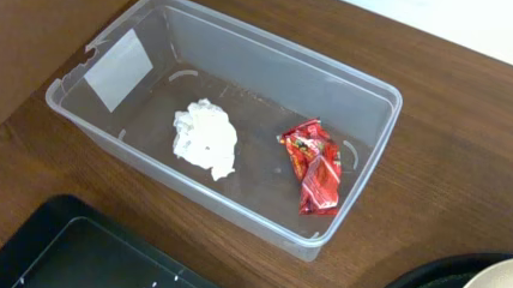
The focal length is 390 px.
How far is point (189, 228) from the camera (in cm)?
42.3
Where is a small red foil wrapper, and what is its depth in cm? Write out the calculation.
Location: (313, 150)
Opposite edges: (302, 123), (329, 213)
Apparent size = √((329 − 302)² + (213 − 123)²) = 94 px
Physical size ≈ 10.9 cm
Depth = focal length × physical size / apparent size = 390 × 10.9 / 94 = 45.2 cm
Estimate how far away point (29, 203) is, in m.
0.43
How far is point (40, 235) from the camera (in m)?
0.40
